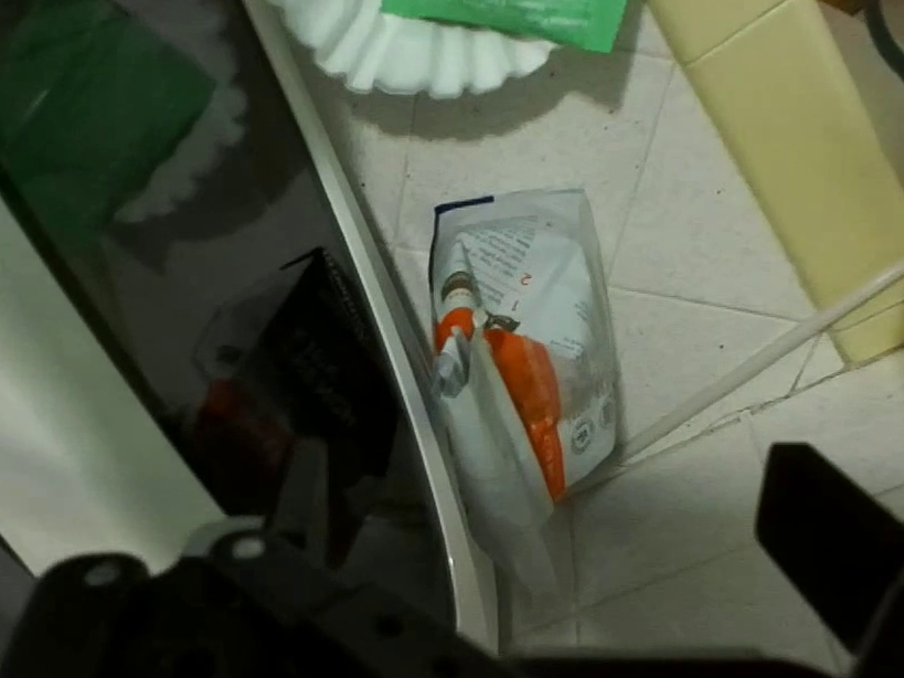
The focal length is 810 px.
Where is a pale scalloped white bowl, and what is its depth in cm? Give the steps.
Pixel: (394, 54)
Opposite edges: (291, 32), (549, 53)
Span in pixels = sqrt((549 - 291)**2 + (53 - 32)**2) = 259 px
Actual span ~ 10.3 cm
Distance from the camera = focal length * actual span / span in pixels = 810 * 10.3 / 259 = 32.2 cm
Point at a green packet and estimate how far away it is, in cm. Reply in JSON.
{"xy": [545, 19], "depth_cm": 31.3}
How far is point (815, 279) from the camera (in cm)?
38.6
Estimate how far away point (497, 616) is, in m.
0.43
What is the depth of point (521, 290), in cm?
32.7
